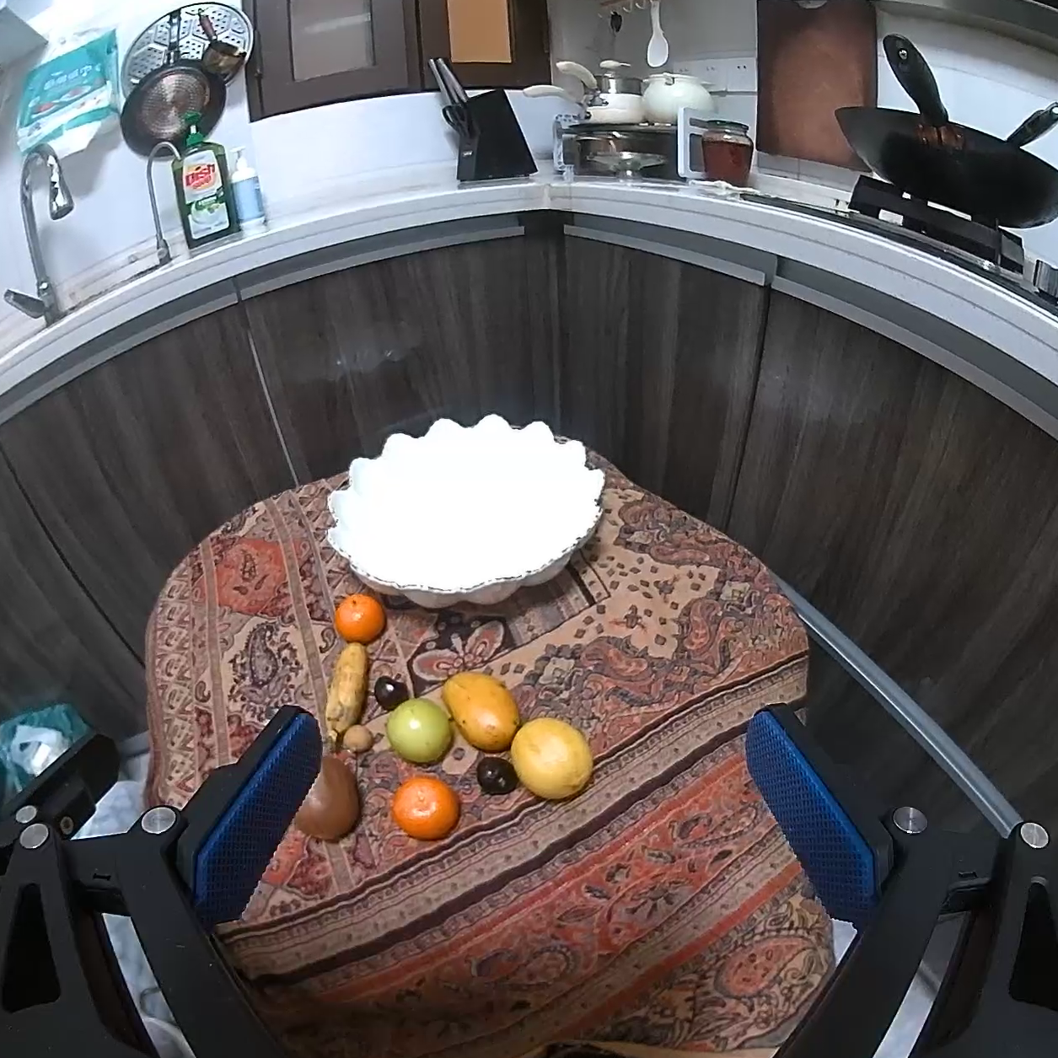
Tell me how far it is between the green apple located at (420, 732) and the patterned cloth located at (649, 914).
My estimate is 8.2 in.
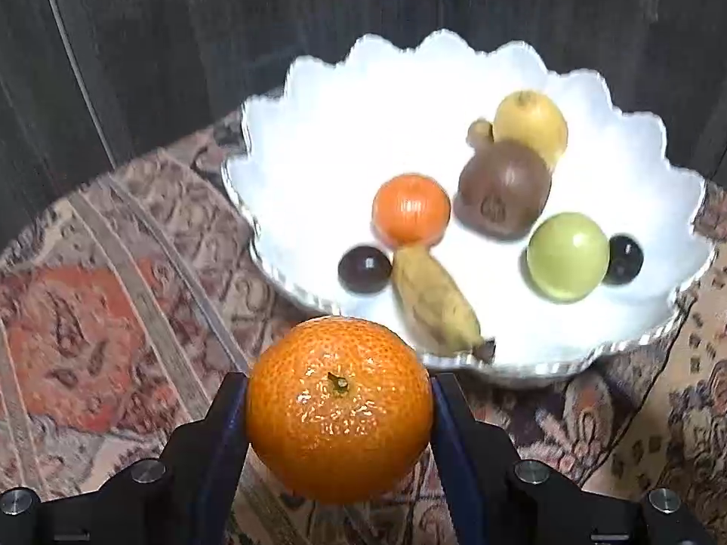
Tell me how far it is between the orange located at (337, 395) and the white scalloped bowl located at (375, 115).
My estimate is 10.6 in.
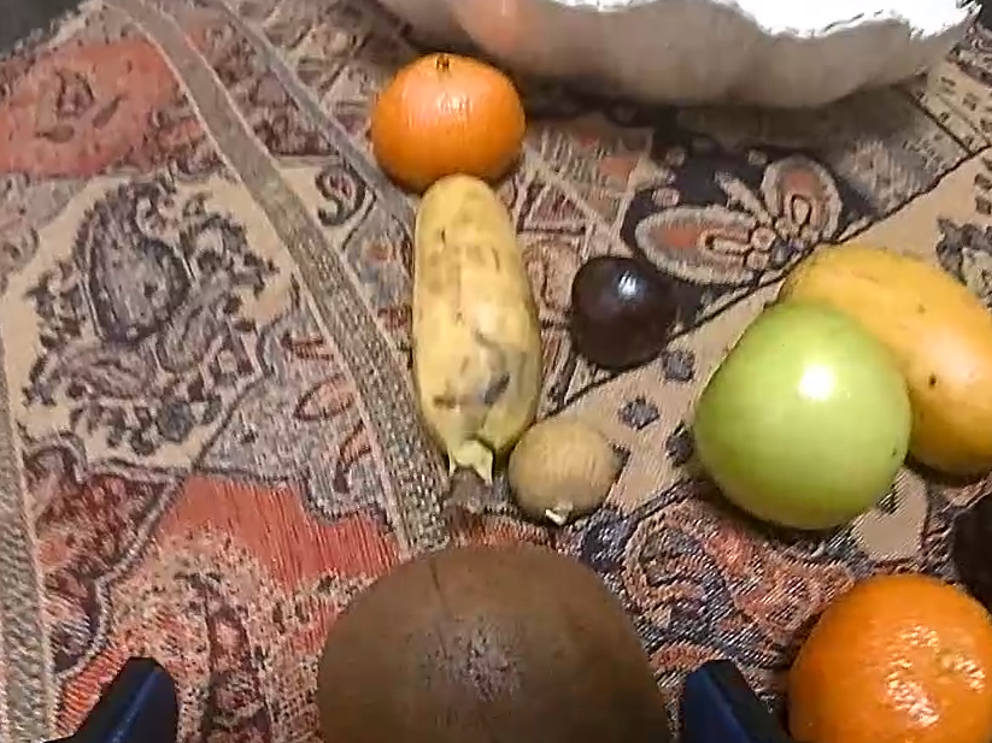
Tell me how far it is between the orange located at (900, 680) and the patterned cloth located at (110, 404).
My estimate is 7.6 in.
